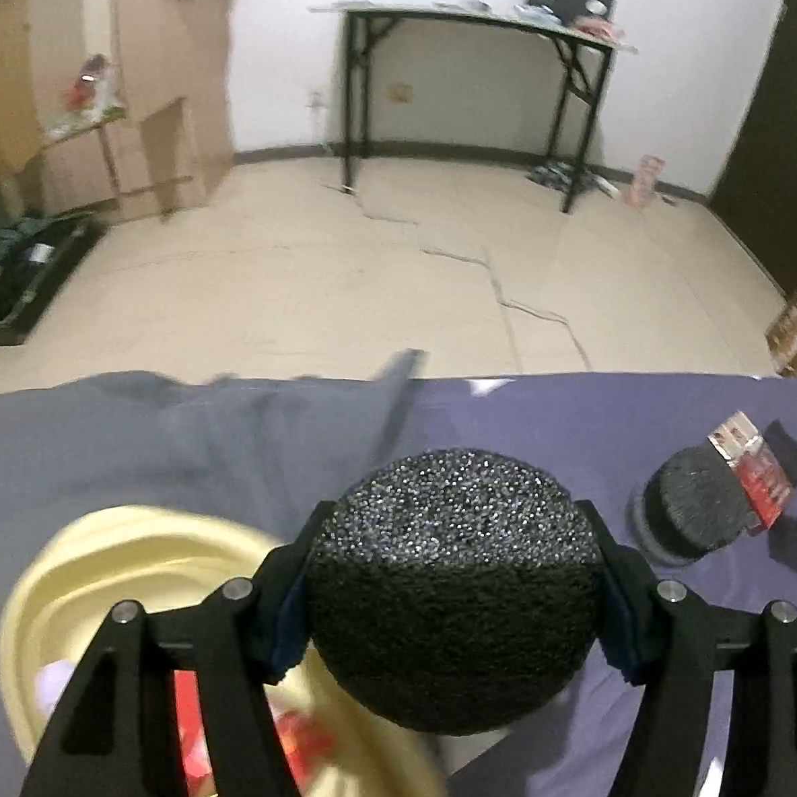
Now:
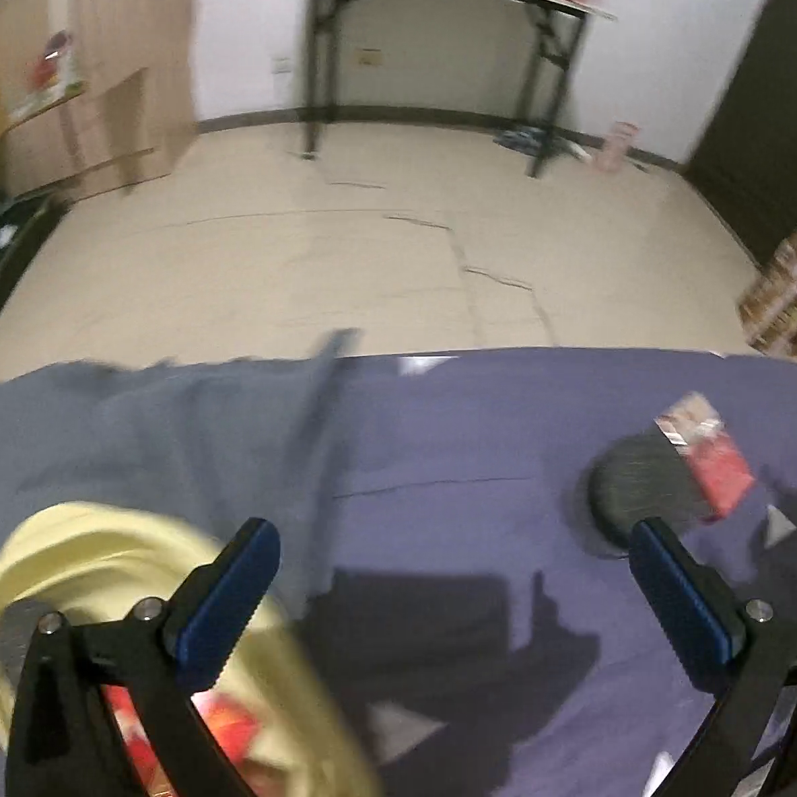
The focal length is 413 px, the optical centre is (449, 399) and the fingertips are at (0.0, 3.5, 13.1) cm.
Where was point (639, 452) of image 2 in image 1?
[694, 465]
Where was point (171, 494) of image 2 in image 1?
[240, 502]
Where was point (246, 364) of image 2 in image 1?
[312, 382]
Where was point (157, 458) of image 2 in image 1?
[225, 466]
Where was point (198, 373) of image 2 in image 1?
[263, 388]
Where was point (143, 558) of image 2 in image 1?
[206, 564]
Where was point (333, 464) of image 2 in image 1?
[404, 479]
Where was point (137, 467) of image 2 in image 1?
[203, 474]
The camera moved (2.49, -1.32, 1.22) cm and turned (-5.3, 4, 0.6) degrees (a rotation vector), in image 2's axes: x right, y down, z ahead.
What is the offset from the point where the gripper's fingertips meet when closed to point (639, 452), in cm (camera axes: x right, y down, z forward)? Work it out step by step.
Match in image 1: (694, 465)
Lens distortion: too large to triangulate
Depth ≈ 21.6 cm
Right of the camera ≈ 10.8 cm
Down from the camera ≈ 3.0 cm
Offset = (right, down, depth) - fingertips = (10.8, 3.0, 21.6) - (0.0, 3.5, 13.1) = (10.8, -0.5, 8.5) cm
If I closed now, would that point be between the fingertips? no
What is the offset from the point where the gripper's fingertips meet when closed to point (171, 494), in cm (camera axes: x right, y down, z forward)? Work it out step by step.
Match in image 1: (240, 502)
Lens distortion: too large to triangulate
Depth ≈ 19.0 cm
Right of the camera ≈ -15.8 cm
Down from the camera ≈ 5.4 cm
Offset = (right, down, depth) - fingertips = (-15.8, 5.4, 19.0) - (0.0, 3.5, 13.1) = (-15.8, 1.9, 5.9) cm
If I closed now, would that point be between the fingertips? no
